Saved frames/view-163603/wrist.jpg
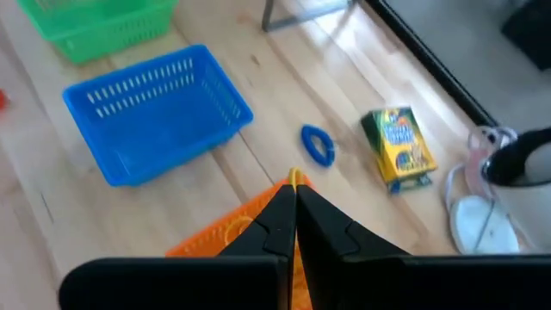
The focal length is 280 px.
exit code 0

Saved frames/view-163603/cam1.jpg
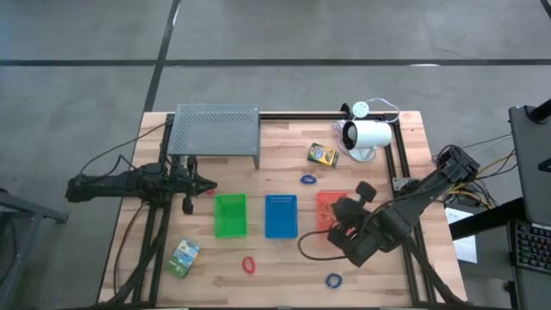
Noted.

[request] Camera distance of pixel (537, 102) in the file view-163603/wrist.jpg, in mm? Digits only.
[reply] 1902
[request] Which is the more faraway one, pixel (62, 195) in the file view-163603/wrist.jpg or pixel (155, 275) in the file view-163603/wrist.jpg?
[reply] pixel (62, 195) in the file view-163603/wrist.jpg
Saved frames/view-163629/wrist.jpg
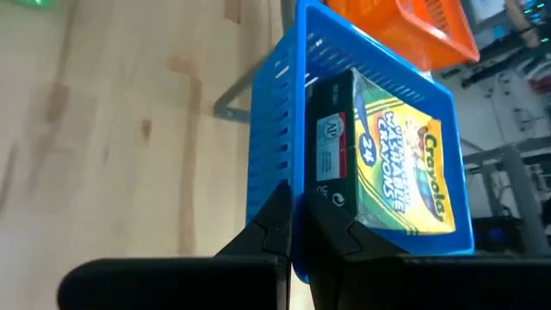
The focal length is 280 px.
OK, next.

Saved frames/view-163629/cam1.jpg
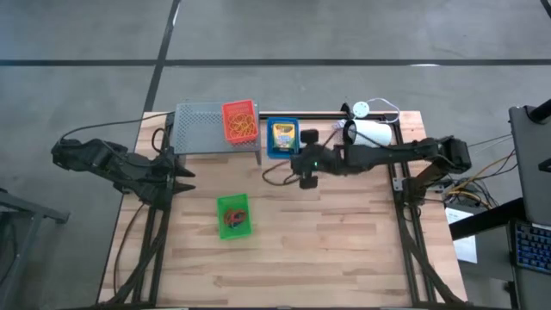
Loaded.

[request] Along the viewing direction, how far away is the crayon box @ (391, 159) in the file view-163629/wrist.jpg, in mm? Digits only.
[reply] 150
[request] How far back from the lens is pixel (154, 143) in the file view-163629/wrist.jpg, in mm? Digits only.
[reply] 256
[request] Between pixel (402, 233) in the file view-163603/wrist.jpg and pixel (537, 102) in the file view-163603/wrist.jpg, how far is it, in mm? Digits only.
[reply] 2303
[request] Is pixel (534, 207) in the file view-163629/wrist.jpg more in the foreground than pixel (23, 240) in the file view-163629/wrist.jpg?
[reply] No
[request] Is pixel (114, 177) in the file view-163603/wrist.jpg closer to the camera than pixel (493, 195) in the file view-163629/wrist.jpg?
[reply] Yes
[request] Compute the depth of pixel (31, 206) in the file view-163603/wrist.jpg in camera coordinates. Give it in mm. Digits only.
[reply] 271
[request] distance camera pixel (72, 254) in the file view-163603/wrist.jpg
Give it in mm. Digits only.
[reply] 263
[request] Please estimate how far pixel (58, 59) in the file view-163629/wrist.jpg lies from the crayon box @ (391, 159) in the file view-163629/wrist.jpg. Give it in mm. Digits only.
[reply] 261
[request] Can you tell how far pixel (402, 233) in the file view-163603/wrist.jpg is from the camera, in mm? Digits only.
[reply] 354
